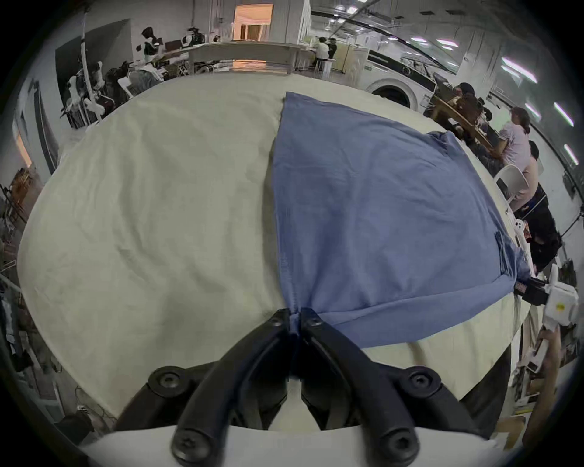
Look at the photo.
Query: Guess how far the surface at (203,143) is from the lens.
(a) 7.6 in
(b) 4.5 in
Result: a
Query: Find the distance between the surface at (395,287) and the camera.
(a) 5.6 in
(b) 3.9 in
Result: a
Query: i need the depth for the surface at (367,132)
(a) 14.8 in
(b) 9.4 in
Result: b
Query: The surface at (310,297): more than 2 in from the lens or not?
(a) No
(b) Yes
Result: b
Query: What's the camera depth reading for the surface at (398,224)?
(a) 3.4 in
(b) 6.8 in
Result: b
Query: If I'm looking through this camera, how far away is the surface at (202,93)?
(a) 1.7 in
(b) 12.5 in
(c) 3.3 in
(d) 6.4 in
Result: b
Query: Measure the straight-line distance from the surface at (395,287) to the surface at (202,93).
(a) 47.1 in
(b) 22.4 in
(c) 10.7 in
Result: b
Query: What is the depth value of the surface at (328,86)?
(a) 20.4 in
(b) 41.1 in
Result: a
